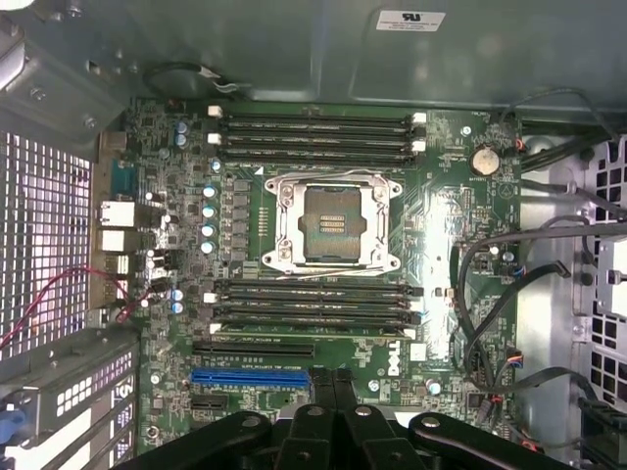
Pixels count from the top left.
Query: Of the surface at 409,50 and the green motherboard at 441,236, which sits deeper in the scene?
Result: The green motherboard at 441,236.
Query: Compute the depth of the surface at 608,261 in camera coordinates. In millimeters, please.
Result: Approximately 217 millimeters.
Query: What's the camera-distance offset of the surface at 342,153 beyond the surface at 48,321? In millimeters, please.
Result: Approximately 73 millimeters.
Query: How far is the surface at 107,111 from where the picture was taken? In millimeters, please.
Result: Approximately 232 millimeters.
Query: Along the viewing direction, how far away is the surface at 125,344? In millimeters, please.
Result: Approximately 274 millimeters.
